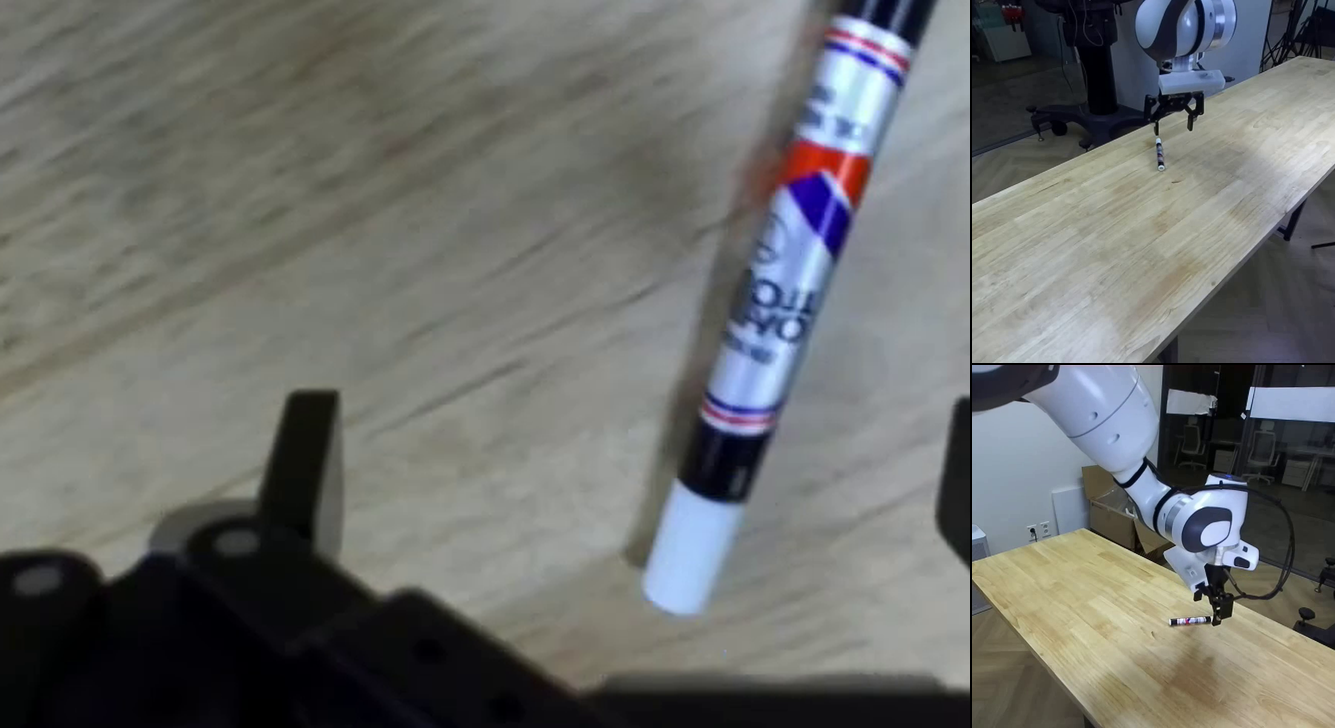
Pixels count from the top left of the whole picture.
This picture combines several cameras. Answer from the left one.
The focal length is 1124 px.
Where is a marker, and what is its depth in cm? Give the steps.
Position in the image: (801, 216)
Opposite edges: (762, 234), (835, 262)
Span in the image = √((835 - 762)² + (262 - 234)²) = 78 px
Real span ≈ 1.4 cm
Distance = focal length × real span / span in the image = 1124 × 1.4 / 78 = 20.2 cm
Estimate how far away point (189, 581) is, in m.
0.110
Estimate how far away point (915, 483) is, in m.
0.243
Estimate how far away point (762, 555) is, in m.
0.249
